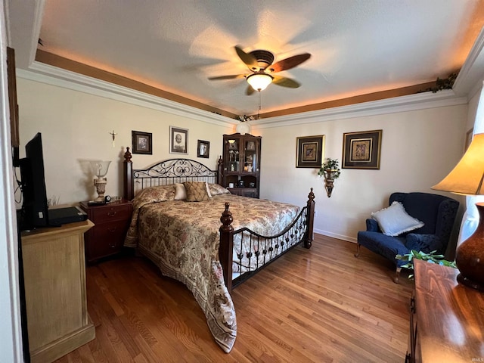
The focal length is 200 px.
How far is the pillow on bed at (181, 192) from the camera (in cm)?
350.0
